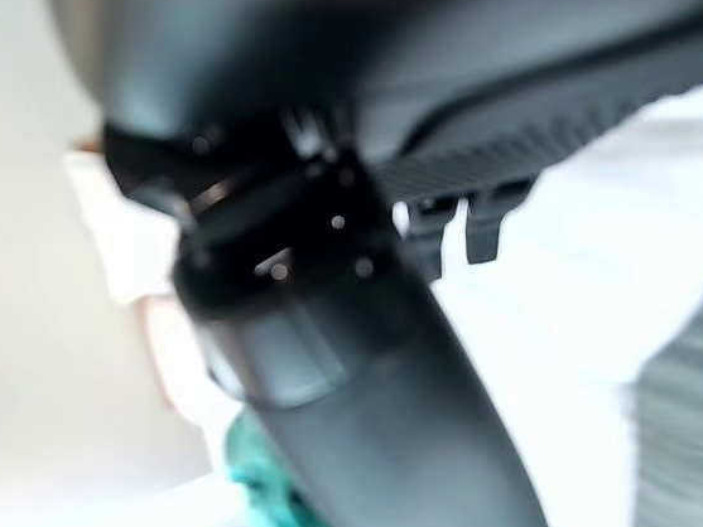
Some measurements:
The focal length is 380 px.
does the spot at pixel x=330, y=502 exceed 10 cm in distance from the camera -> no
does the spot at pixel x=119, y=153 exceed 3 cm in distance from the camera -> yes
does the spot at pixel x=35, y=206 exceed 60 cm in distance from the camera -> yes
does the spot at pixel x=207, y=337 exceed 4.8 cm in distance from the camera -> yes
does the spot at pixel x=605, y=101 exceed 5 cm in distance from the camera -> yes
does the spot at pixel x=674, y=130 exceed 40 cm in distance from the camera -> no
